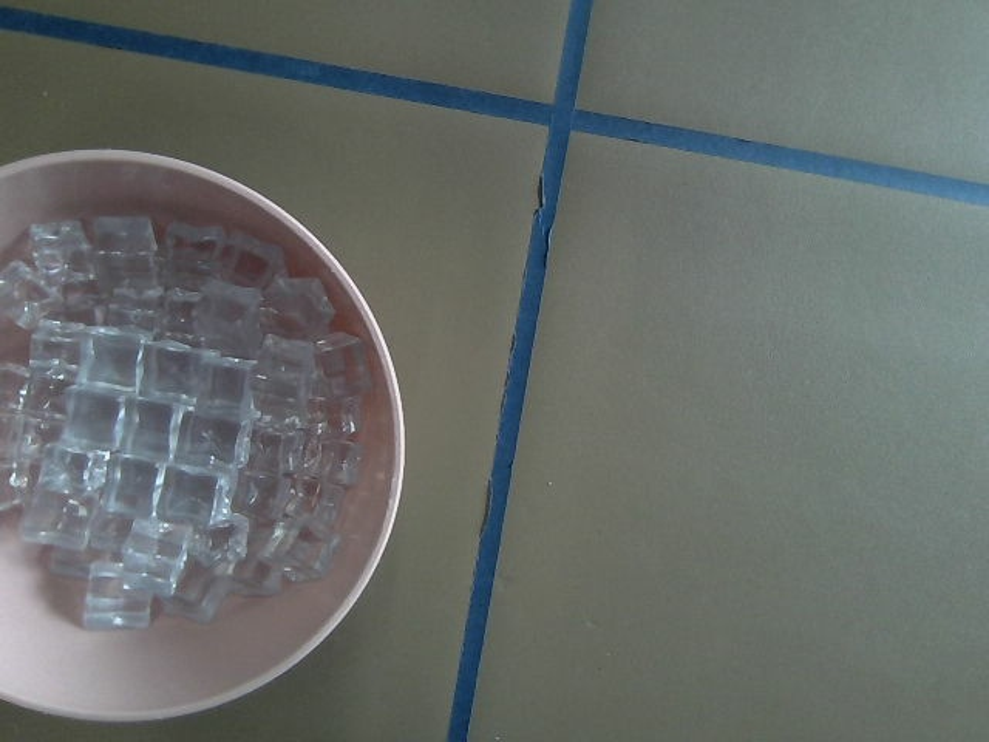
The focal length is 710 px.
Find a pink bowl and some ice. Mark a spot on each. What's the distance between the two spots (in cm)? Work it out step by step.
Pink bowl: at (173, 668), depth ~ 28.4 cm
Ice: at (118, 603), depth ~ 29.8 cm
Gap in the image plane ~ 3.6 cm
Depth gap = 29.8 - 28.4 = 1.4 cm
Total distance = sqrt(gap in the image plane**2 + depth gap**2) = sqrt(3.6**2 + 1.4**2) = 3.9 cm
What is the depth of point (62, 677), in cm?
27.3
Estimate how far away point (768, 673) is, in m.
0.368
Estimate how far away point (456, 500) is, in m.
0.353
